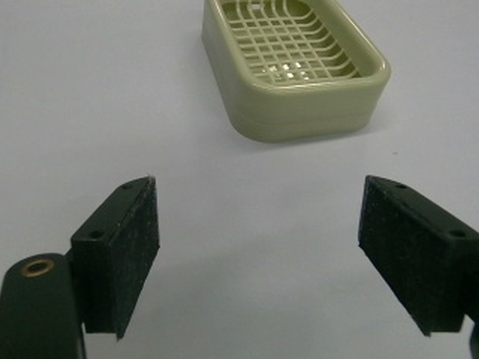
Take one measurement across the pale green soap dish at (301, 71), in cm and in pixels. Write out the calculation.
Real size ≈ 10.0 cm
Edge pixels: (213, 71), (389, 71)
Size in pixels = 389 - 213 = 176 px
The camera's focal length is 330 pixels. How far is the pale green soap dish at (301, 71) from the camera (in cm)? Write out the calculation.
Depth = focal length * real size / size in pixels = 330 * 10.0 / 176 = 18.8 cm
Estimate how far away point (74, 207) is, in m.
0.150
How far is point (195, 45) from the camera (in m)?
0.229
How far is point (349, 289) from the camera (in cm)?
13.5
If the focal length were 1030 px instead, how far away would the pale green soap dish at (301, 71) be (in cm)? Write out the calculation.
Depth = focal length * real size / size in pixels = 1030 * 10.0 / 176 = 58.5 cm
